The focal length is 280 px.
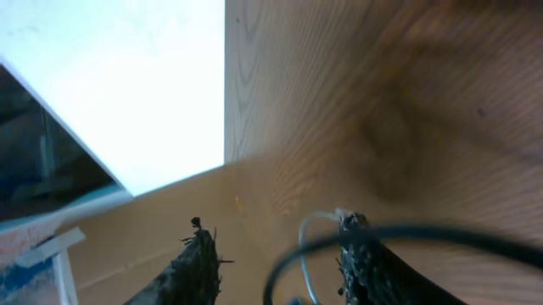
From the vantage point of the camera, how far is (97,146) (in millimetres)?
674

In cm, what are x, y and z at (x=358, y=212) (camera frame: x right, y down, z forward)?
(10.0, 6.8, 30.8)

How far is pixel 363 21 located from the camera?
0.213 m

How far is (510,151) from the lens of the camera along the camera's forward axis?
149 millimetres

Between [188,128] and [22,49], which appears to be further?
[188,128]

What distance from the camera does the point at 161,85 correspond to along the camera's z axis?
58.7 cm

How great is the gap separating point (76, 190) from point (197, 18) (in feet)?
2.637

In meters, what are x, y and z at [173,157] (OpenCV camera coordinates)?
(-0.303, 0.019, 0.875)

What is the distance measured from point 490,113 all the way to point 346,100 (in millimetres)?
125

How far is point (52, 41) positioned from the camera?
0.417 metres

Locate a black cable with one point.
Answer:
[441, 230]

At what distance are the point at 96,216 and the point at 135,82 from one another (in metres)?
0.627

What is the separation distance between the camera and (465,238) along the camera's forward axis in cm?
19.2

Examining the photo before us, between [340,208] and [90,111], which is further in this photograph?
[90,111]

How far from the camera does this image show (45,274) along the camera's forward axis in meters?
0.845

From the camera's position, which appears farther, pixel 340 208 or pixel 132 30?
pixel 132 30

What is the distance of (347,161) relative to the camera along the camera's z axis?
296 mm

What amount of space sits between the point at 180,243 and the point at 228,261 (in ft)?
0.576
